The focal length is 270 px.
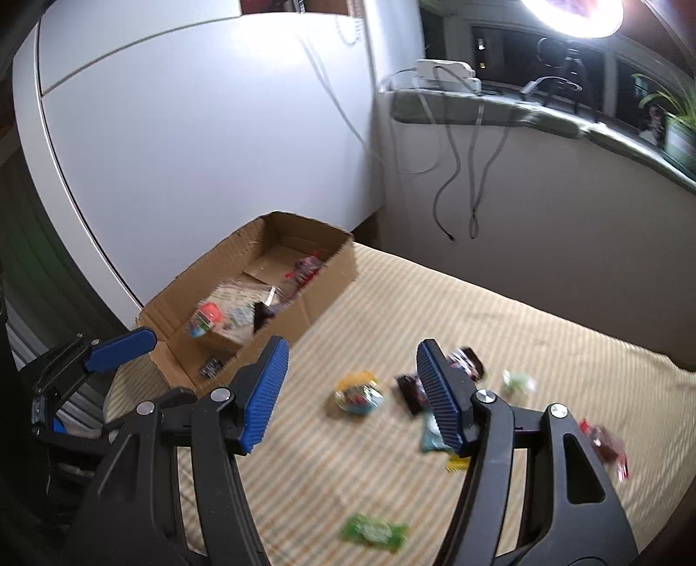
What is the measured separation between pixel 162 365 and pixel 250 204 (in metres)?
0.29

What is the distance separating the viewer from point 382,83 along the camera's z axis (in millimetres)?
517

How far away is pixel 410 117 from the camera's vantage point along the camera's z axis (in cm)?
50.8

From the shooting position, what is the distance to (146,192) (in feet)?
0.86

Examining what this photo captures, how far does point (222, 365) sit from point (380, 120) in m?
0.59

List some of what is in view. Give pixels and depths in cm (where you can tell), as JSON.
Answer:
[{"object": "round red-topped pack", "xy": [205, 319], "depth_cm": 24.8}, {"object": "open cardboard box", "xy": [322, 300], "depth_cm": 29.0}, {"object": "red packet", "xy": [606, 446]}, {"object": "dark chocolate bar", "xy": [410, 392], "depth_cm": 21.1}, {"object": "green packet", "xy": [373, 532]}, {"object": "yellow round pack", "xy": [357, 394], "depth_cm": 21.3}]

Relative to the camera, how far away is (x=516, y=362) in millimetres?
221

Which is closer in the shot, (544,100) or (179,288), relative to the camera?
(179,288)

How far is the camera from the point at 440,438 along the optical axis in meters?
0.18

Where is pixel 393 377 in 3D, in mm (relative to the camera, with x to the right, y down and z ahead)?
(42, 98, 238)

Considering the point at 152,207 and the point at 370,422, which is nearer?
the point at 370,422

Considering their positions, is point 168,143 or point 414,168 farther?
point 414,168

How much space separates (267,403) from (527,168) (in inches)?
22.00

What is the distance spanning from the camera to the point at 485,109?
394mm

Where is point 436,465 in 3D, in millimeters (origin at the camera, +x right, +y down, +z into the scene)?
(71, 157, 168)

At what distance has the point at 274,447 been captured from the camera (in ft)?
0.64

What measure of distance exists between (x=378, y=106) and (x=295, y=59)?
0.25 metres

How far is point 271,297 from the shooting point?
0.28 metres
